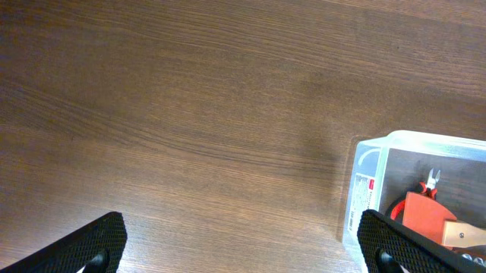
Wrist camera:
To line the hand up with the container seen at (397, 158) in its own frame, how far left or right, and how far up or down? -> 23.1 centimetres right and 11.8 centimetres down.
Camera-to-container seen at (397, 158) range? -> 36.8 centimetres.
